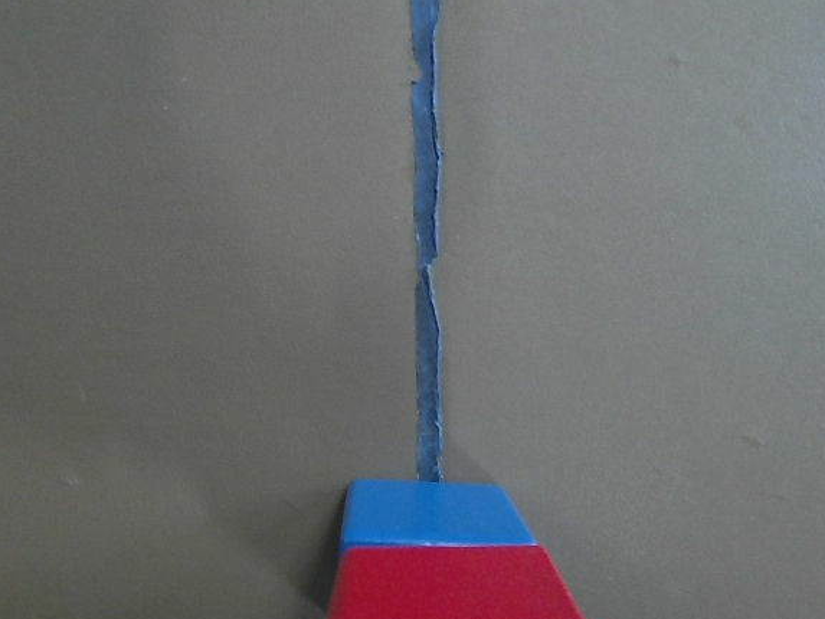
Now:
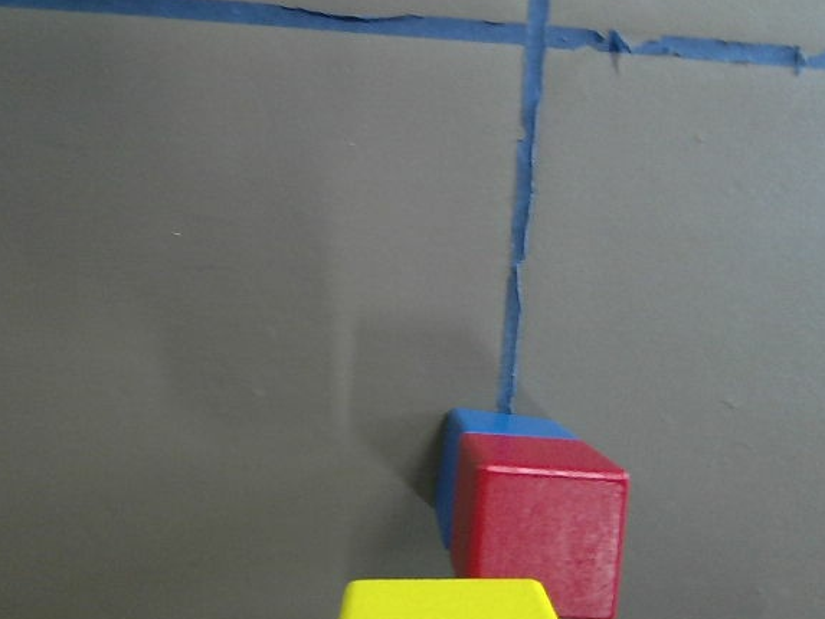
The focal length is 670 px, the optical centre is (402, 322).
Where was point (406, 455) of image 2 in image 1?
[293, 552]
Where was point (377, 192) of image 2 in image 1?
[213, 177]
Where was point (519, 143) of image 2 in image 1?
[413, 86]
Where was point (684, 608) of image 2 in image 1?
out of view
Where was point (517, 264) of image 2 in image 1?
[428, 264]
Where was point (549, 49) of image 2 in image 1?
out of view
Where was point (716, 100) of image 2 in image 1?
[697, 0]
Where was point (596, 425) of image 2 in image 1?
[563, 485]
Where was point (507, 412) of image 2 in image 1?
[433, 478]
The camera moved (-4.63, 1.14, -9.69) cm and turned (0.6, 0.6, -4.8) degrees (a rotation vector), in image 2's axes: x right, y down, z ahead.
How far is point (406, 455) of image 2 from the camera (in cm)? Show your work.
In image 1: (293, 552)
Lens distortion: small
Corrected for the turn = (293, 552) rotated by (-0.6, -0.6, 4.8) degrees = (266, 550)
Shift in x = 266 - 406 = -140 px
Pixels from centre = 266 - 402 = -136 px
Depth = (focal length × move right - pixels from centre × move ahead) / shift = (670 × (-4.63) - (-136) × (-9.69)) / (-140) = (-3102.1 - 1317.84) / (-140) = -4419.94 / (-140) = 31.6 cm
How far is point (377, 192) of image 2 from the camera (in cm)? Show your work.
In image 1: (213, 177)
Lens distortion: small
Corrected for the turn = (213, 177) rotated by (-0.6, -0.6, 4.8) degrees = (218, 168)
Shift in x = 218 - 377 = -159 px
Pixels from centre = 218 - 402 = -184 px
Depth = (focal length × move right - pixels from centre × move ahead) / shift = (670 × (-4.63) - (-184) × (-9.69)) / (-159) = (-3102.1 - 1782.96) / (-159) = -4885.06 / (-159) = 30.7 cm
